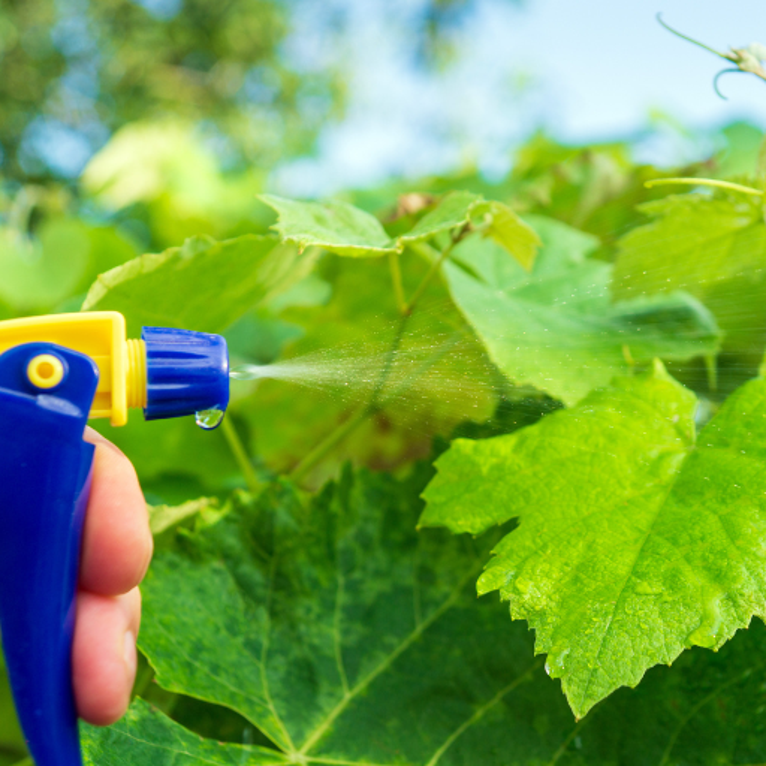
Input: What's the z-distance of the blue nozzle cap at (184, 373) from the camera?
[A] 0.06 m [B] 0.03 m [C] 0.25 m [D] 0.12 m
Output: [C] 0.25 m
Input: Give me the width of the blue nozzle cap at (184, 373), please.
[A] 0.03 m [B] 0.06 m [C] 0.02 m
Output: [C] 0.02 m
